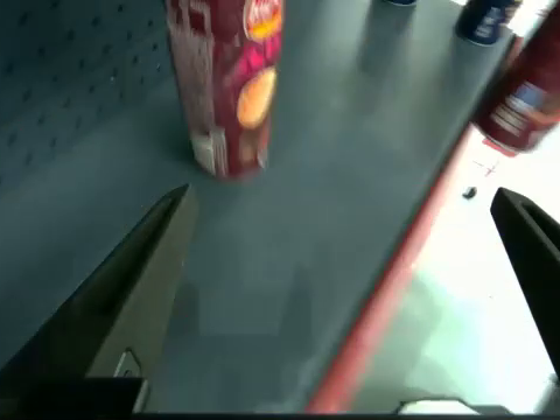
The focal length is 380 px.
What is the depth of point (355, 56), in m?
0.461
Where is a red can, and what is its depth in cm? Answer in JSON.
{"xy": [226, 33], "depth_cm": 21.0}
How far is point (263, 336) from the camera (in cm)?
27.5
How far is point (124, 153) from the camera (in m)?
0.345
